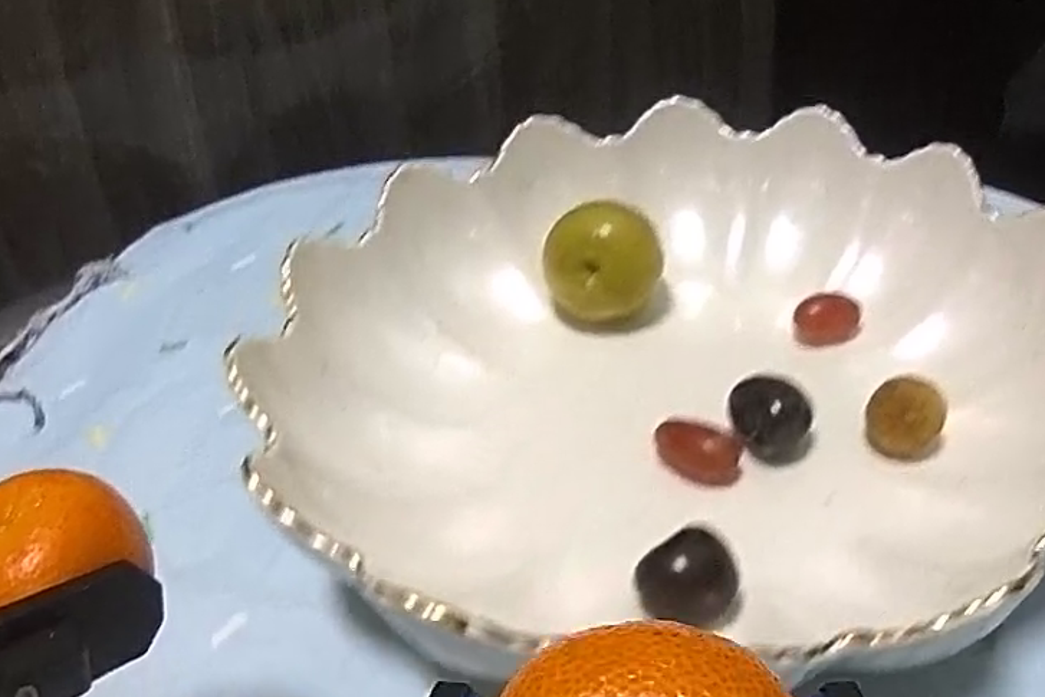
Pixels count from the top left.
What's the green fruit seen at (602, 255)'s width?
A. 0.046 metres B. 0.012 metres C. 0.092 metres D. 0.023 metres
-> A
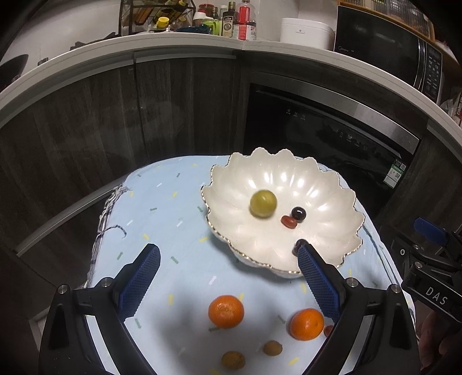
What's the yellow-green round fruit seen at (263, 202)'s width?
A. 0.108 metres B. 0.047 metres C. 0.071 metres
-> B
